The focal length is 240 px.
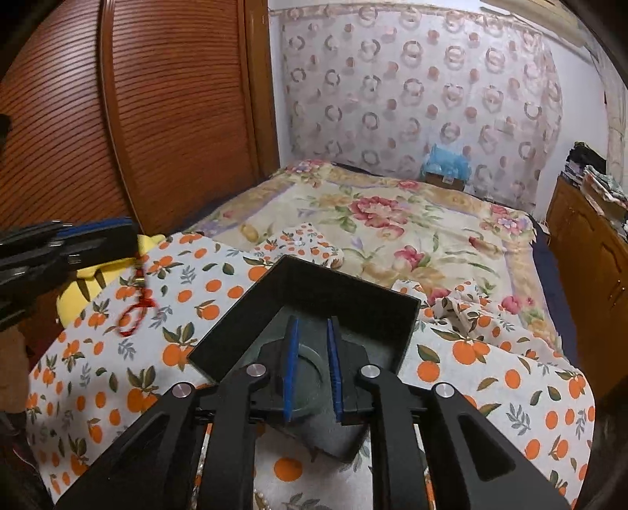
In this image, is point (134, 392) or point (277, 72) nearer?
point (134, 392)

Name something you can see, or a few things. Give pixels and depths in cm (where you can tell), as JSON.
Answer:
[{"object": "pale green bangle", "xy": [312, 363]}, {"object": "black open box", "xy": [353, 310], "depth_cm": 20.6}, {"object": "wooden wardrobe", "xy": [137, 118], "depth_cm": 56.1}]

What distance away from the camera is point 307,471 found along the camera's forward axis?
0.418 feet

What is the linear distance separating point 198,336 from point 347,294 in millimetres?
158

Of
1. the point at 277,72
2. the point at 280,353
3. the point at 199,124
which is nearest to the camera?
the point at 280,353

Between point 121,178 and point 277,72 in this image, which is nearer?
point 121,178

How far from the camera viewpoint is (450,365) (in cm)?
18.0

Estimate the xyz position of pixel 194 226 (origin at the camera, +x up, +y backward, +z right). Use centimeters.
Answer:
(14.4, -82.7, -44.7)

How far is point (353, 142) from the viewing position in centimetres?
181.5

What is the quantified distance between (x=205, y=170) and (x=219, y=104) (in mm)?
321

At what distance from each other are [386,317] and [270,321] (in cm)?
10.9

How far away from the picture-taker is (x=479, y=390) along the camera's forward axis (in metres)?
0.155

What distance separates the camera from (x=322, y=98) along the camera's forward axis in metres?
1.668

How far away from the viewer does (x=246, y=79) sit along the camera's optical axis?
2.977 feet

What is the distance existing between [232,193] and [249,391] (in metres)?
1.164

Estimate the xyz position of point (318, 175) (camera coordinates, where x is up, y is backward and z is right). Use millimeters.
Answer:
(472, -1229, 27)

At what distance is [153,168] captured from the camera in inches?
27.83

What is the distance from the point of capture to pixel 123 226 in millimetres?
95
